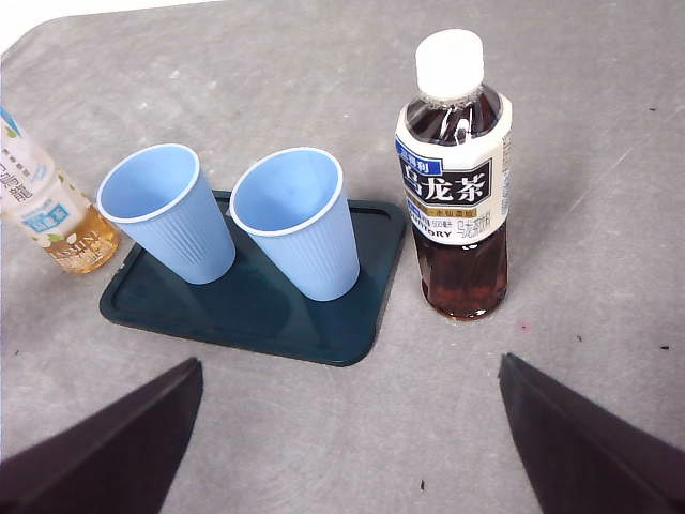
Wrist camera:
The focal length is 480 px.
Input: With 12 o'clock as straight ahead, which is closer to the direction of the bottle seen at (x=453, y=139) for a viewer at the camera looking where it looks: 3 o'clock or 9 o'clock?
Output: 3 o'clock.
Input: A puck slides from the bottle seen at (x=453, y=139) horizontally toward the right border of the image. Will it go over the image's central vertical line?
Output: No.
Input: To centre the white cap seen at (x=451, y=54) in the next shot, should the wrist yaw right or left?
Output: Right.
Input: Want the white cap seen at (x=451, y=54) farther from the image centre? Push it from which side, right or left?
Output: Left.
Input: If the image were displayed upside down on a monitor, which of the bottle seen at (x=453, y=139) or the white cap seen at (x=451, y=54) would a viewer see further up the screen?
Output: The bottle.
